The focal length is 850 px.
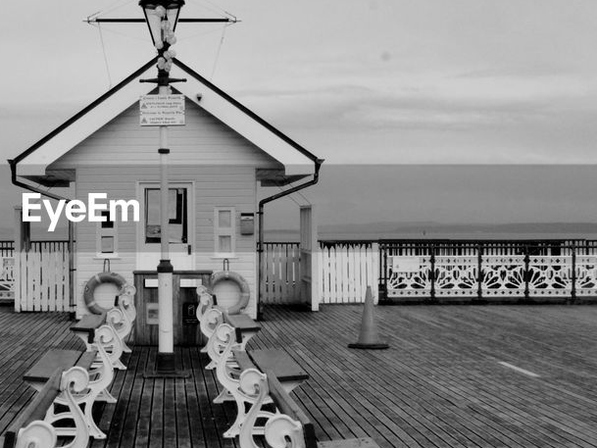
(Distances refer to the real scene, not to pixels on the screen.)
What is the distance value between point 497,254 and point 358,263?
12.0 ft

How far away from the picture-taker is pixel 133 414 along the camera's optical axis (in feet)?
25.4

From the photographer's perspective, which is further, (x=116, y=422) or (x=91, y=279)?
(x=91, y=279)

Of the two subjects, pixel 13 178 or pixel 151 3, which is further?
pixel 13 178

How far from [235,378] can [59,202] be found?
31.9ft

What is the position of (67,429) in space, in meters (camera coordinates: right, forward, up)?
(-1.82, 6.55, -1.63)

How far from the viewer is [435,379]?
9.97 metres

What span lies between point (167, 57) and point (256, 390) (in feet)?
16.1

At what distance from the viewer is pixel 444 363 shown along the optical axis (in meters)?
11.2

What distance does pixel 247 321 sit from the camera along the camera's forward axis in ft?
30.1

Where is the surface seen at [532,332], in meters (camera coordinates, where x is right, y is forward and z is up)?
(3.72, 14.38, -1.75)

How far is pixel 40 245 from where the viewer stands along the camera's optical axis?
16459 millimetres

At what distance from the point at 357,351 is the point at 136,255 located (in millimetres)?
4647

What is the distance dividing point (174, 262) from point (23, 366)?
4.96 m

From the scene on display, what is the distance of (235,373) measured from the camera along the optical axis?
8.48m

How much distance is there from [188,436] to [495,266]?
43.9 feet

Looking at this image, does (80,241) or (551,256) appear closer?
(80,241)

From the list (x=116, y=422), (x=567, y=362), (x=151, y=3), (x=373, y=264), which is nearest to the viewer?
(x=116, y=422)

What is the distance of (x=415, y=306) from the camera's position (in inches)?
721

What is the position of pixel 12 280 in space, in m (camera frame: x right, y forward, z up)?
(-5.93, 17.04, -1.19)

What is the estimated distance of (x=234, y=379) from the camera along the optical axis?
24.5ft

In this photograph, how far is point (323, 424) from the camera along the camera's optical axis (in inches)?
296

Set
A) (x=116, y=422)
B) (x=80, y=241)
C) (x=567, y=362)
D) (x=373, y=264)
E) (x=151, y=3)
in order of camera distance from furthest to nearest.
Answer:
(x=373, y=264) > (x=80, y=241) > (x=567, y=362) > (x=151, y=3) > (x=116, y=422)
